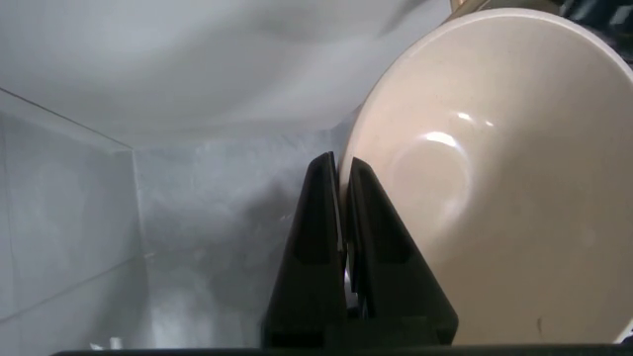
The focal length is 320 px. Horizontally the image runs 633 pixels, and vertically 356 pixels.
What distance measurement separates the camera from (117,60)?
0.259 m

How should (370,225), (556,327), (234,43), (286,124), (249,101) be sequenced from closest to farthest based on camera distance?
(370,225) → (556,327) → (234,43) → (249,101) → (286,124)

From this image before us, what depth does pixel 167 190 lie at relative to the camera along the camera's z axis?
709 mm

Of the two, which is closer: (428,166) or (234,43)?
(428,166)

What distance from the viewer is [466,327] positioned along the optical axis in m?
0.154

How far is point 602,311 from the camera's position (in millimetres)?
139

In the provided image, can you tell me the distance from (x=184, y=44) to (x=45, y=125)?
0.260 metres

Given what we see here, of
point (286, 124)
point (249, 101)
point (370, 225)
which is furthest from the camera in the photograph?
point (286, 124)

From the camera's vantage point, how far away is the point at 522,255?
0.547ft

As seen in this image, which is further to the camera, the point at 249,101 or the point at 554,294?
the point at 249,101

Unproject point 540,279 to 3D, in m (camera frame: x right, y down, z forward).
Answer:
(0.112, 0.048, 0.159)

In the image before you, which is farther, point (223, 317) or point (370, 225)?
point (223, 317)

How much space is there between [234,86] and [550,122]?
0.972 ft

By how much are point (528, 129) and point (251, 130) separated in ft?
1.628

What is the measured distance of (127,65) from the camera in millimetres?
271

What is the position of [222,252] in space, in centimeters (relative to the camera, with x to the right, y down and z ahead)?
(-21.7, 16.3, 74.4)

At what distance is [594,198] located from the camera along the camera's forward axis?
0.153m

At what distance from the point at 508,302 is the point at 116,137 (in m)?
0.560

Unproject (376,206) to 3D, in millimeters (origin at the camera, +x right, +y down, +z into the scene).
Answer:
(17, 7, 92)

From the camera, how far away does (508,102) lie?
0.158 metres

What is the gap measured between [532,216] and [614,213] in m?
0.032

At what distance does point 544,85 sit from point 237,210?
0.676 m

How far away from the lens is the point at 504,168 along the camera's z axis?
0.174m
